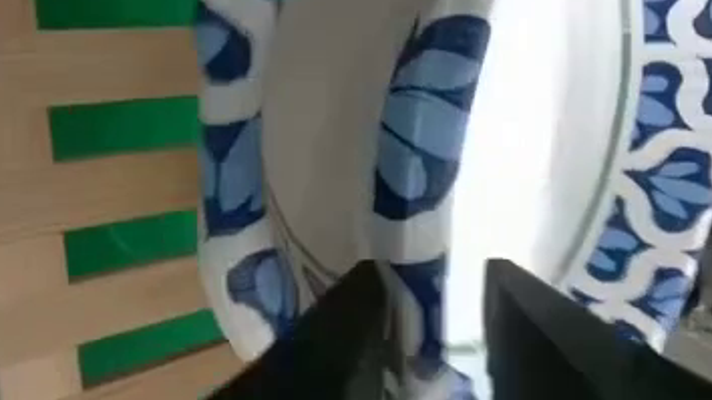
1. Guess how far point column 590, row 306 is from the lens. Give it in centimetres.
21.2 cm
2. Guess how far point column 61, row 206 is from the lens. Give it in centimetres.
14.3 cm
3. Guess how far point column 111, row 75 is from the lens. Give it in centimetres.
14.1 cm
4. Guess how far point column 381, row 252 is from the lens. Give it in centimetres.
10.1 cm
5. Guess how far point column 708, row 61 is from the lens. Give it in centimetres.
20.4 cm
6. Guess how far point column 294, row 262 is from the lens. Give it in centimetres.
12.6 cm
